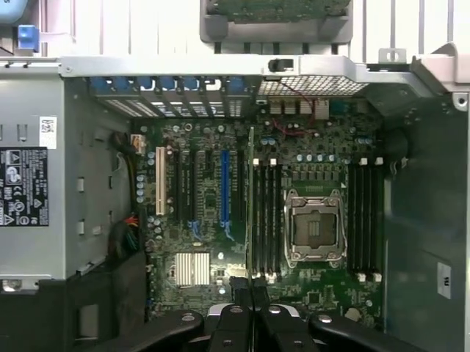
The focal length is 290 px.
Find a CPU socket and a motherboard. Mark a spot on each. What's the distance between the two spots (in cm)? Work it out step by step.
CPU socket: at (316, 237), depth: about 37.6 cm
Motherboard: at (313, 169), depth: about 37.7 cm
Difference across the image: about 9.0 cm
Depth difference = 37.7 - 37.6 = 0.1 cm
Straight-line distance = sqrt(difference across the image^2 + depth difference^2) = sqrt(9.0^2 + 0.1^2) = 9.0 cm
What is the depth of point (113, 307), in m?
0.267
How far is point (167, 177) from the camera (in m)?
0.377
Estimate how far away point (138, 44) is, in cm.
39.0
